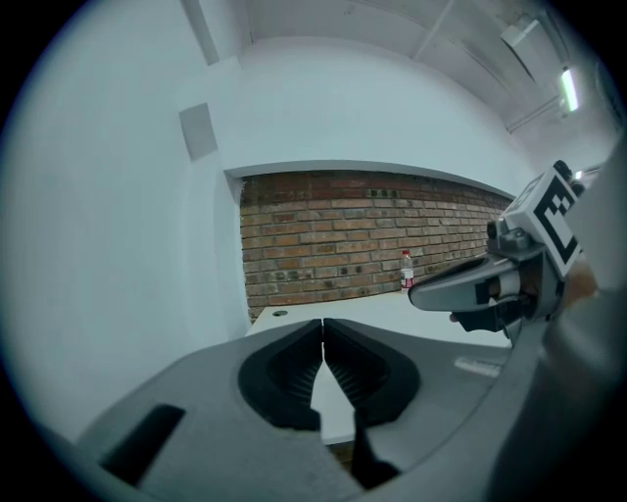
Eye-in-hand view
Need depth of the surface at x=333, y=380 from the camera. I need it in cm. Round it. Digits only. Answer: 24
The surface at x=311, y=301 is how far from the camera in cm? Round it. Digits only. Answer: 71
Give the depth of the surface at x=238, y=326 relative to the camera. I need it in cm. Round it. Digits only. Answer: 58
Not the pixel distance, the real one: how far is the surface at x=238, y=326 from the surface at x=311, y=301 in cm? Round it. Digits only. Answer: 36
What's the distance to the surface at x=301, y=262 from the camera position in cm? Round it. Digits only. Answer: 71
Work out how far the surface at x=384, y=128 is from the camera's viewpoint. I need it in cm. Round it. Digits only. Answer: 60
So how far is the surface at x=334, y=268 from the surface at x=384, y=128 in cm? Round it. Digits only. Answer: 78
